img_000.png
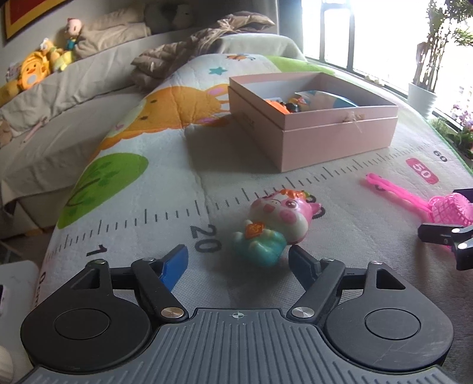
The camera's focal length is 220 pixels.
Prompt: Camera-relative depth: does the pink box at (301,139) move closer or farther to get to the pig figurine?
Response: closer

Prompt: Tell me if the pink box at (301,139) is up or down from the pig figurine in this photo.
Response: up

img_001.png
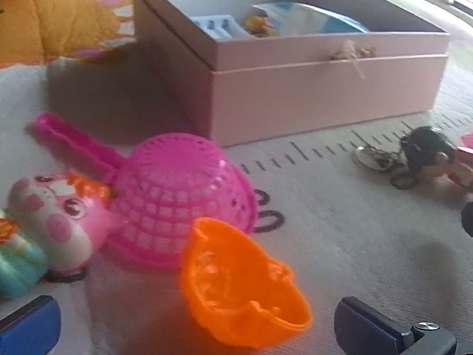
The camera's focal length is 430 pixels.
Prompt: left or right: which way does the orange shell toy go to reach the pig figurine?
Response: left

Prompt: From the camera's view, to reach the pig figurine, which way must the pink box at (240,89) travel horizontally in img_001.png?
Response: left

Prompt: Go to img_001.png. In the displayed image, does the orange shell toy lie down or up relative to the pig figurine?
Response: down

